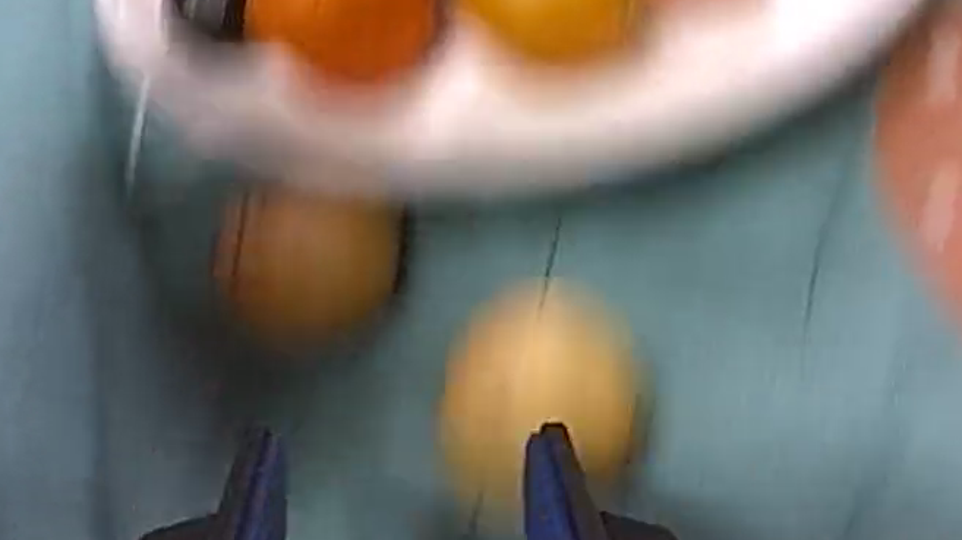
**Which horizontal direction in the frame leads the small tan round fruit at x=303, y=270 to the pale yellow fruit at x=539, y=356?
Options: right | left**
right

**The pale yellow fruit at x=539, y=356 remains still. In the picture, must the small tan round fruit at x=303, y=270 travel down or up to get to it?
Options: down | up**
down

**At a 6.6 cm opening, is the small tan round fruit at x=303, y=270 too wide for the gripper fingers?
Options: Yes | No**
No

